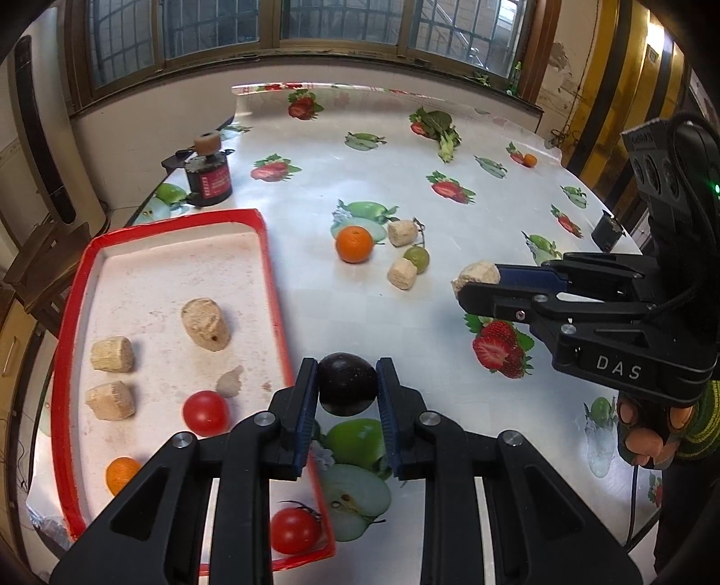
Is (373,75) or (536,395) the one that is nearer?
(536,395)

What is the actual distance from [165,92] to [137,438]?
63.41 inches

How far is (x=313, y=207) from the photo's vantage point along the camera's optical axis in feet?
1.058

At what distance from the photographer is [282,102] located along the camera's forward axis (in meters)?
0.483

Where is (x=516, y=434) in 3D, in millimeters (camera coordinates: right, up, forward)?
(53, -43, 66)

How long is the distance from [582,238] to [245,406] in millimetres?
581

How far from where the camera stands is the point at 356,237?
25.4 centimetres

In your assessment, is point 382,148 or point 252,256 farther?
point 382,148

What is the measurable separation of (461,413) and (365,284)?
0.143m

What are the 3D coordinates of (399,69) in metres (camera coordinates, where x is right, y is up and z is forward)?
(0.243, 1.025, 0.931)

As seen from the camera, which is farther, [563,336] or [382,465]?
[382,465]

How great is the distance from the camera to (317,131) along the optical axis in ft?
1.569

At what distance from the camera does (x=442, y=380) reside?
0.205 metres

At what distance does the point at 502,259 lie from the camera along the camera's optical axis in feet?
0.984

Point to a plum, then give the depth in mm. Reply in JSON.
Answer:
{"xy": [348, 389], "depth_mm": 111}

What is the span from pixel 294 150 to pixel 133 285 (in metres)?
0.334

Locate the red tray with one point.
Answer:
[72, 342]

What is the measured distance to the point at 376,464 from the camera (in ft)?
0.539

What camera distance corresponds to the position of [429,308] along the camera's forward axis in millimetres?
247
